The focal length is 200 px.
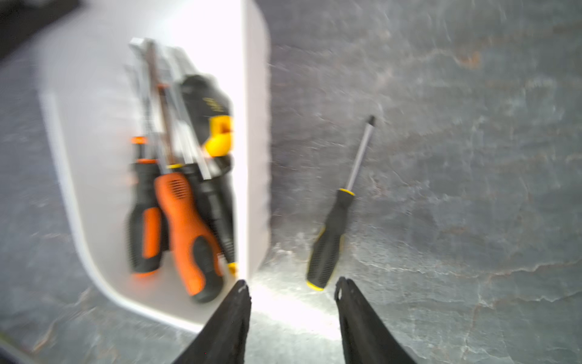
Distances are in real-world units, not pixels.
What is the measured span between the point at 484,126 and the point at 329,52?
0.160 metres

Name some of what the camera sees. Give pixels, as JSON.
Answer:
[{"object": "box", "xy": [255, 157]}]

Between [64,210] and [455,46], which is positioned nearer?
[455,46]

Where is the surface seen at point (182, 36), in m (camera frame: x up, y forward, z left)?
(0.121, 0.188, 0.100)

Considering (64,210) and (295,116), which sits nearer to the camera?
(295,116)

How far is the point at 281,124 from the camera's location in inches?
8.68

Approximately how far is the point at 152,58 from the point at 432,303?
31.6 cm

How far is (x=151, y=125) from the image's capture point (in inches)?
7.38

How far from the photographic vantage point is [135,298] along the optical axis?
16.7 centimetres

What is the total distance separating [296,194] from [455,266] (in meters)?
0.148

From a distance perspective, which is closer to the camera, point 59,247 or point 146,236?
point 146,236

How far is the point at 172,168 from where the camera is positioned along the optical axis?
0.607 feet

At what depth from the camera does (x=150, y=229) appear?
0.581 ft

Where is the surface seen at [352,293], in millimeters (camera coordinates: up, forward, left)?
(-45, 86, -26)

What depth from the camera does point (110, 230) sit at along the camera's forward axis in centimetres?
18.1

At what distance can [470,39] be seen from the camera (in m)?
0.193

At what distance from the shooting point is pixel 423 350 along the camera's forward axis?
0.551 feet

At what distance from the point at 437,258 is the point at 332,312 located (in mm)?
101
